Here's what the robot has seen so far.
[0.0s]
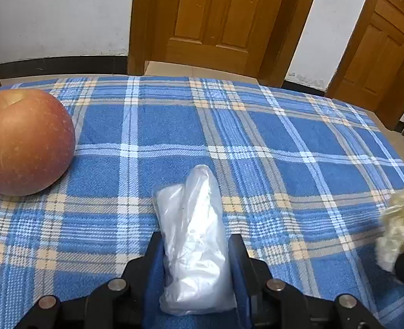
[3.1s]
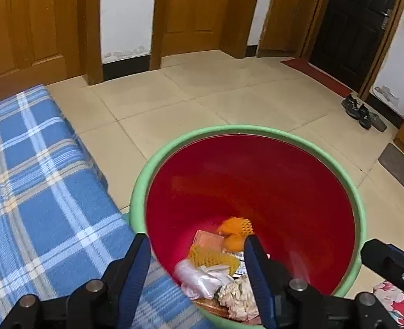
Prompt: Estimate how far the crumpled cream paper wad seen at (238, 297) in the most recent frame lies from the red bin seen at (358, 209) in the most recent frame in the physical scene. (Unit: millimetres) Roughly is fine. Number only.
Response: 202

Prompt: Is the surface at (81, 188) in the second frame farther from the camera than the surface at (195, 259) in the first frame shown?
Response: yes

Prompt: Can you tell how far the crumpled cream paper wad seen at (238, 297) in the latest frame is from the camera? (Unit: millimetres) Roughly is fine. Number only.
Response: 302

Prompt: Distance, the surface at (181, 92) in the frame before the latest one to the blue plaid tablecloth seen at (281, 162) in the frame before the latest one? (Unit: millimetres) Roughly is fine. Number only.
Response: 122

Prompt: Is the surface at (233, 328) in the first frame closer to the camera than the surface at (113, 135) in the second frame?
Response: yes

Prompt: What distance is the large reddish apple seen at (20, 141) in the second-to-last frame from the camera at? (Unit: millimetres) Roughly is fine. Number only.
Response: 99

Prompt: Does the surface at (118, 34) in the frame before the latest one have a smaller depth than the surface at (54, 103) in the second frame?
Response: no

